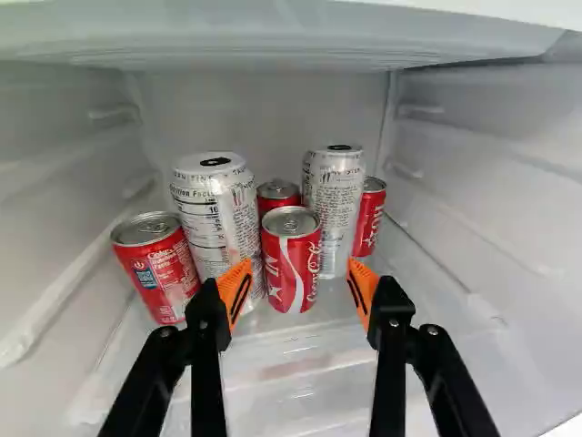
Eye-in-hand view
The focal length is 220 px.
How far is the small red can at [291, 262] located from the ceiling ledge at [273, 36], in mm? 150
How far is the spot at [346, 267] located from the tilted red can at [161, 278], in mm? 198
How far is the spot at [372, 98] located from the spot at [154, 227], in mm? 345
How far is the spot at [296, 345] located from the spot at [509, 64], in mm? 324
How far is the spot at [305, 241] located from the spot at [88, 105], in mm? 248
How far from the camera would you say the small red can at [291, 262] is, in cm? 19.1
